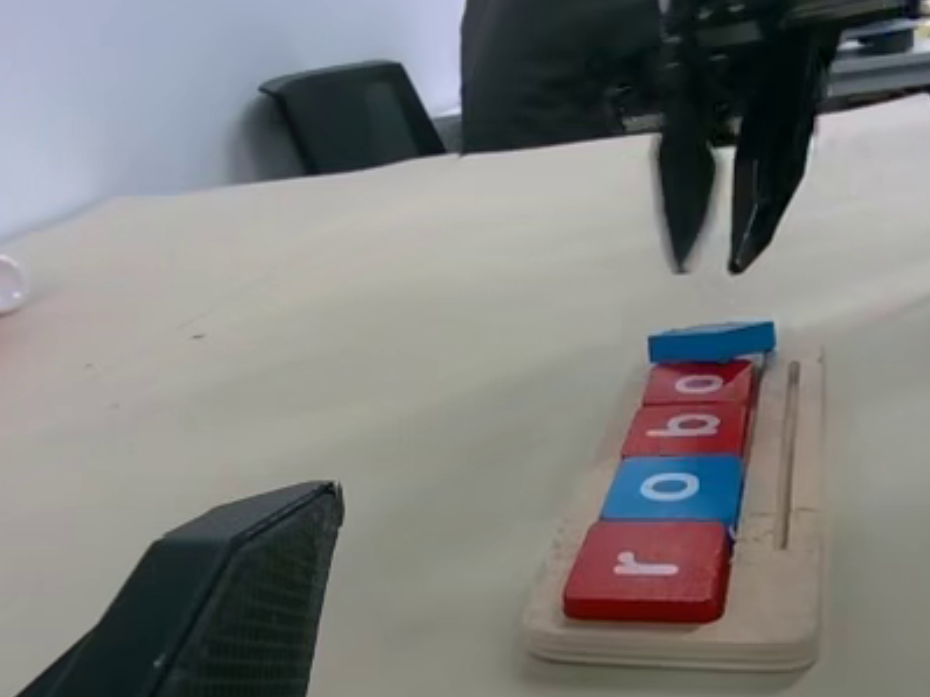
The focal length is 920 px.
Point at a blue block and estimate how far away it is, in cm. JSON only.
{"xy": [714, 339], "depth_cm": 28.8}
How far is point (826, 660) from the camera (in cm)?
18.0
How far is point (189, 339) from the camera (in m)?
0.446
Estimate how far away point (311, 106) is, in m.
0.998
